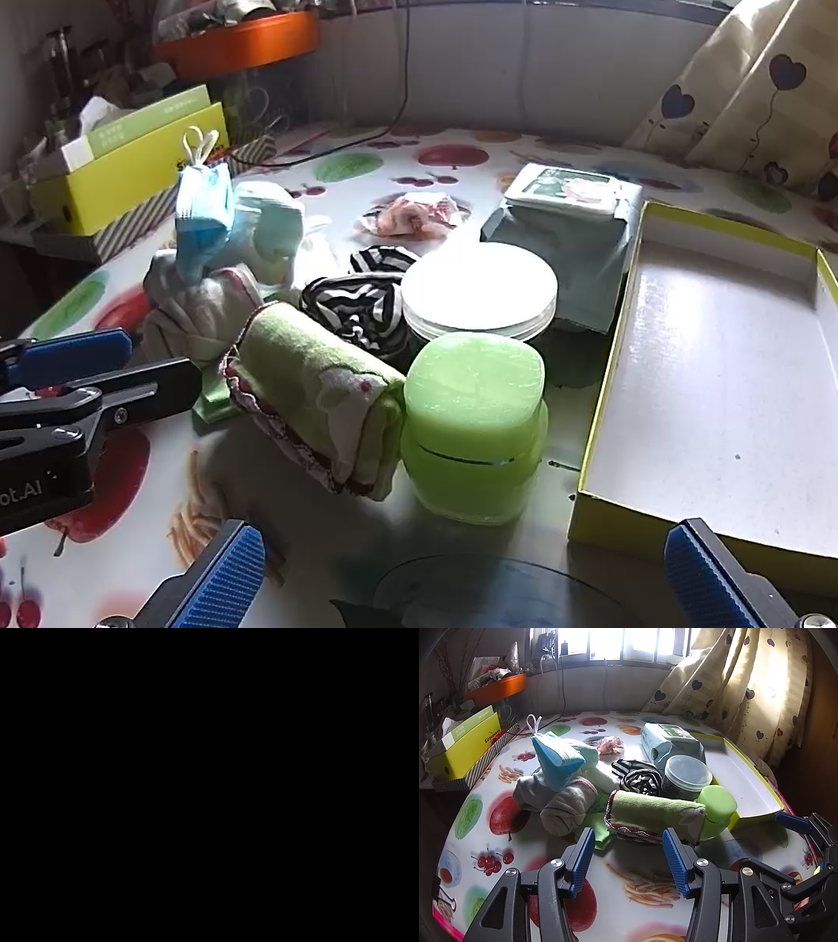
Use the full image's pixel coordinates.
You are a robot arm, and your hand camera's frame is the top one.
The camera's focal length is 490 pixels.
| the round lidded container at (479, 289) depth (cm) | 21 |
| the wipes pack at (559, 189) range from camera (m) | 0.27 |
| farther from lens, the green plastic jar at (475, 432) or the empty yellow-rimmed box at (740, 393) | empty yellow-rimmed box |
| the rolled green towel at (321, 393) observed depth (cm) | 18 |
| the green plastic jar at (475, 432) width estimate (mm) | 50 |
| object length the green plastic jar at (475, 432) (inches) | 3 |
